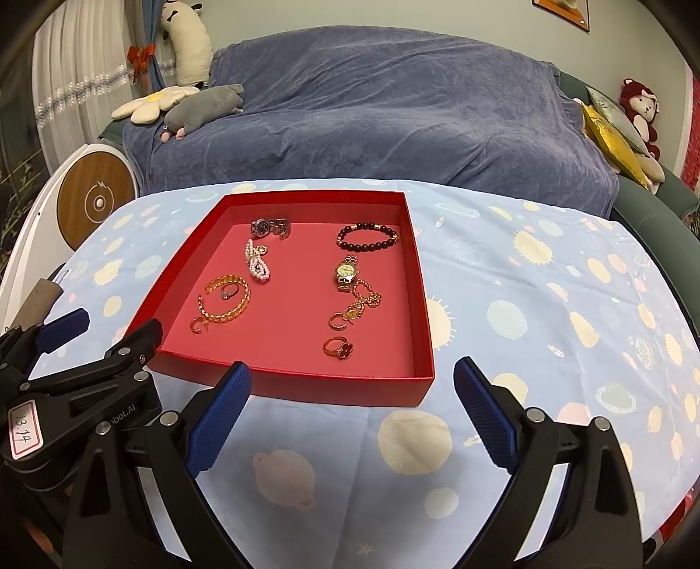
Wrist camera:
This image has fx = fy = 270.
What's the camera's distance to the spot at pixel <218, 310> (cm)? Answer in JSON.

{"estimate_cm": 24.8}

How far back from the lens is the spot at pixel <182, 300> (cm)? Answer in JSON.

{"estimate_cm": 25.0}

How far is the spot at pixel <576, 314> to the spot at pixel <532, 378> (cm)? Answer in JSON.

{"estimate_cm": 11.9}

